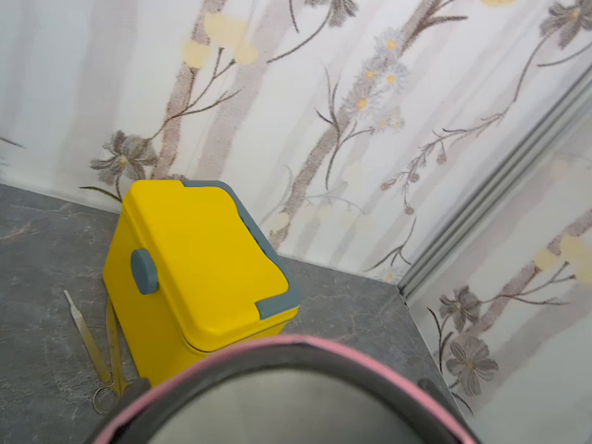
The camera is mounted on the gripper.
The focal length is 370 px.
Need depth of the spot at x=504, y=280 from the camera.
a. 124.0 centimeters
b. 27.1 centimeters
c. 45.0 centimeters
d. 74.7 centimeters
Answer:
d. 74.7 centimeters
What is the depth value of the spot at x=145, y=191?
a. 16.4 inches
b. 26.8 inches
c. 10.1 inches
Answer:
a. 16.4 inches
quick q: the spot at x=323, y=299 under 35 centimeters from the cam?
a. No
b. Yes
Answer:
a. No
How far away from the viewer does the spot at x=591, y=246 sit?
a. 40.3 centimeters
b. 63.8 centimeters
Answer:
b. 63.8 centimeters
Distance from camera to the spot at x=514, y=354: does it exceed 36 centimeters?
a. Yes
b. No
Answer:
a. Yes
